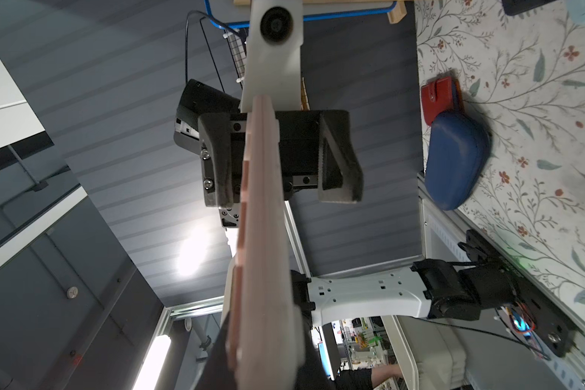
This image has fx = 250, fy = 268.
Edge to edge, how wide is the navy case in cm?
9.4
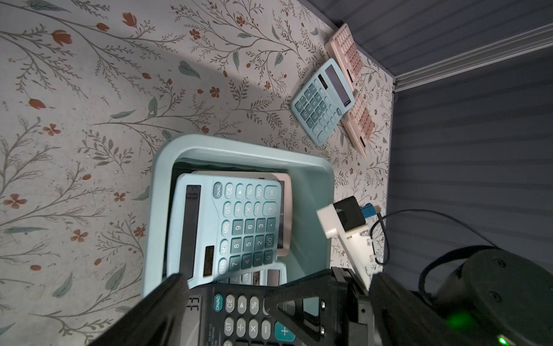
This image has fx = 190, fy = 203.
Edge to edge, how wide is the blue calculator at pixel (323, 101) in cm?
15.1
